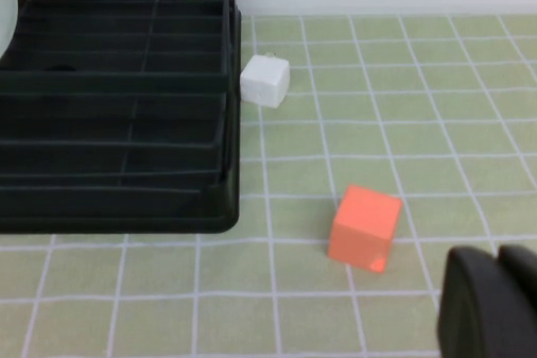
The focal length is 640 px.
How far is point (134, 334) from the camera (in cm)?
39.6
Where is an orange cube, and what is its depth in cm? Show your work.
Pixel: (365, 227)
Endpoints: (353, 265), (373, 191)
Size in the image = √((373 - 353)² + (265 - 191)²) = 77 px
Real size ≈ 5.2 cm
Distance from the camera = focal length × real size / size in the image = 640 × 5.2 / 77 = 43.2 cm
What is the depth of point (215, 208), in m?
0.446
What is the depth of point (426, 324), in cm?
40.9
